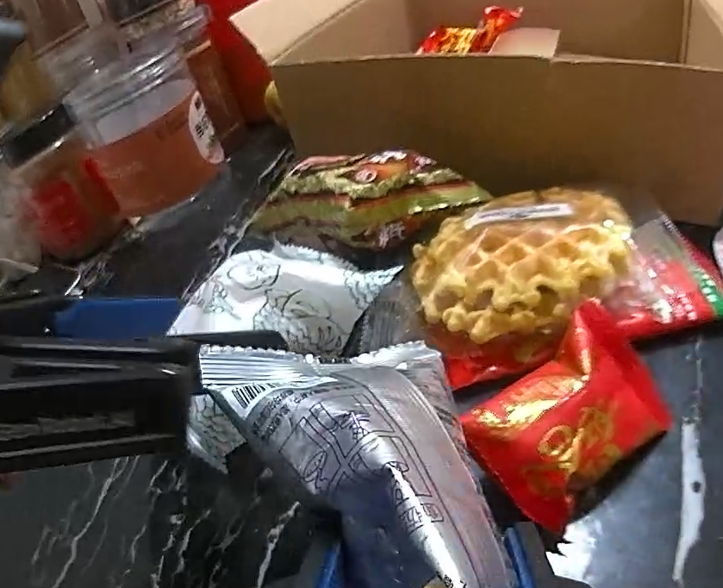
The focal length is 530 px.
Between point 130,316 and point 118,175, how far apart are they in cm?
15.3

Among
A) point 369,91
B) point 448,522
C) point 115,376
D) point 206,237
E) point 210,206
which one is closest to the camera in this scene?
point 448,522

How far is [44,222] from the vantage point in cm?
32.9

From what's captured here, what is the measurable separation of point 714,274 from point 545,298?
3.74 inches

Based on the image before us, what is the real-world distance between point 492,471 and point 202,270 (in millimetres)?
211

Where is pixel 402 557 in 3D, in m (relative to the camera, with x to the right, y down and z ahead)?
(0.006, 0.045, 0.084)

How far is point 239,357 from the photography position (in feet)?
0.40

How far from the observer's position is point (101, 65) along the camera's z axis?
1.097 ft

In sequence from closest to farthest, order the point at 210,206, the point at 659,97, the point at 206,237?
1. the point at 659,97
2. the point at 206,237
3. the point at 210,206

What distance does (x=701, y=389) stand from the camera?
168 mm

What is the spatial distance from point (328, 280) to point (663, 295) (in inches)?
5.24

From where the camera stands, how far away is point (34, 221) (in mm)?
335

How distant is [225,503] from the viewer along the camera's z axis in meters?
0.19

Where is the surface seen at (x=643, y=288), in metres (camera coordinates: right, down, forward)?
(0.114, -0.006, 0.195)

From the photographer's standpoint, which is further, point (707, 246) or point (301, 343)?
point (707, 246)

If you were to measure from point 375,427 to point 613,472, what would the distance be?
106 mm

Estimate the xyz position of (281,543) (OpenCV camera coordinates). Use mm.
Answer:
(-30, 85, 169)

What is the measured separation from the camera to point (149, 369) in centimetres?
11.4

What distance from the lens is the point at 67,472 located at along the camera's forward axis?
0.22 metres

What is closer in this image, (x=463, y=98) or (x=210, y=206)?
(x=463, y=98)

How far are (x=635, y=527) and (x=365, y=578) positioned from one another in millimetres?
101

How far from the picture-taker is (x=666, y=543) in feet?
0.44

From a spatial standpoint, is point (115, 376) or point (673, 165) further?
point (673, 165)
